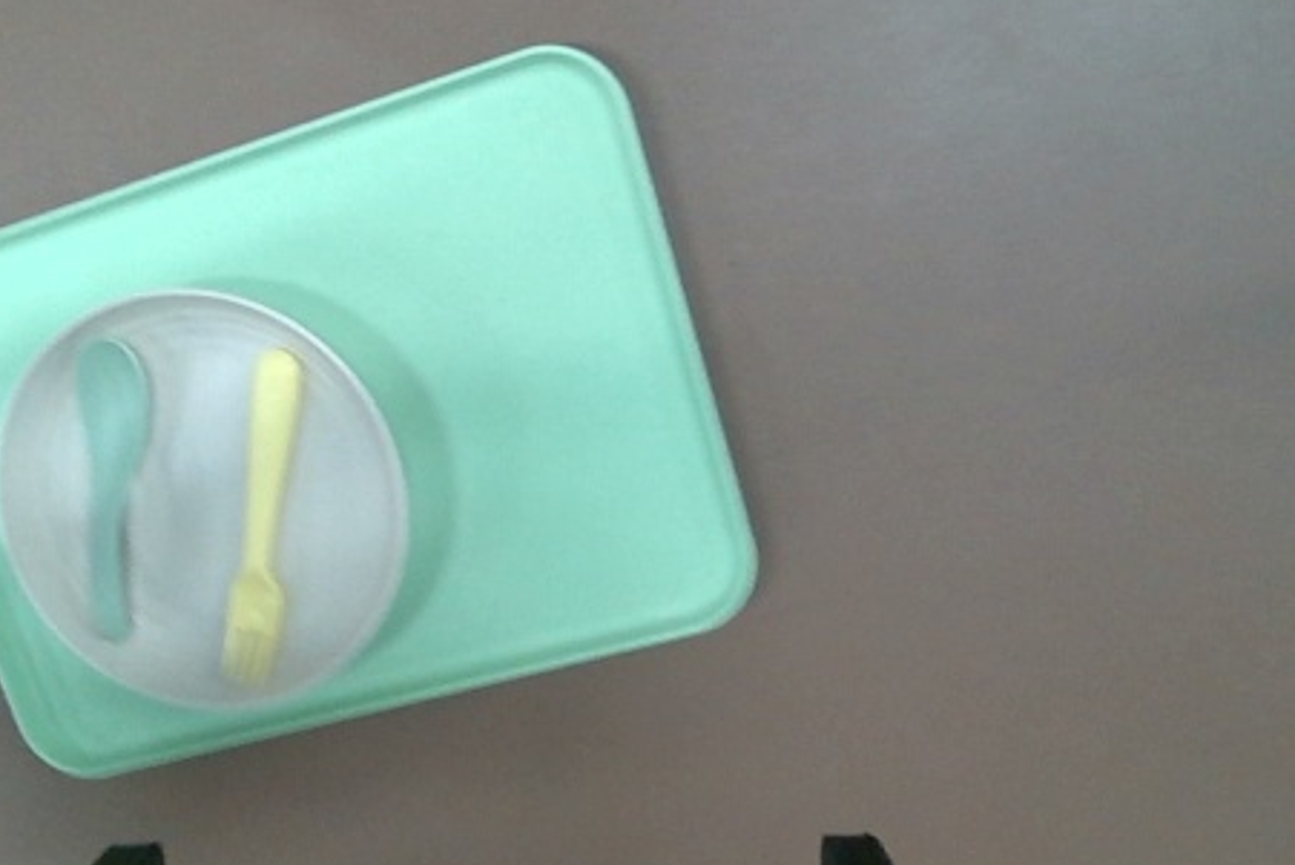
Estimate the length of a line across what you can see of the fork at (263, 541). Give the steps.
Actual span ≈ 16.3 cm
Edge pixels: (248, 682), (285, 350)
Span in the image = sqrt((285 - 248)^2 + (682 - 350)^2) = 334 px
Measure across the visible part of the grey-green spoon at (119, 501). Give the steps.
Actual span ≈ 14.4 cm
Edge pixels: (111, 339), (127, 632)
Span in the image = sqrt((127 - 111)^2 + (632 - 339)^2) = 293 px
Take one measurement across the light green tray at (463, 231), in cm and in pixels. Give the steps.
Actual span ≈ 26.9 cm
Edge pixels: (222, 154), (405, 702)
Span in the image = sqrt((405 - 222)^2 + (702 - 154)^2) = 578 px
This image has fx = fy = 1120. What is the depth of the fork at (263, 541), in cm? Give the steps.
Depth = focal length * actual span / span in the image = 1120 * 16.3 / 334 = 54.7 cm
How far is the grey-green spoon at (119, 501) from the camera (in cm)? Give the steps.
Depth = focal length * actual span / span in the image = 1120 * 14.4 / 293 = 55.0 cm
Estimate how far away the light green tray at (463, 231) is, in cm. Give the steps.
Depth = focal length * actual span / span in the image = 1120 * 26.9 / 578 = 52.1 cm
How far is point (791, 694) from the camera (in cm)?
51.8
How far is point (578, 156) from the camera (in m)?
0.48
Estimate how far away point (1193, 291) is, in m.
0.46
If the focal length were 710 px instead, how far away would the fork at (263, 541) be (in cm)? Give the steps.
Depth = focal length * actual span / span in the image = 710 * 16.3 / 334 = 34.6 cm
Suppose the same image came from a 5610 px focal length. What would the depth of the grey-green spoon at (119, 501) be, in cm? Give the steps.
Depth = focal length * actual span / span in the image = 5610 * 14.4 / 293 = 275.7 cm
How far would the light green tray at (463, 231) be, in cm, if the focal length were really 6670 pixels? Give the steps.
Depth = focal length * actual span / span in the image = 6670 * 26.9 / 578 = 310.4 cm
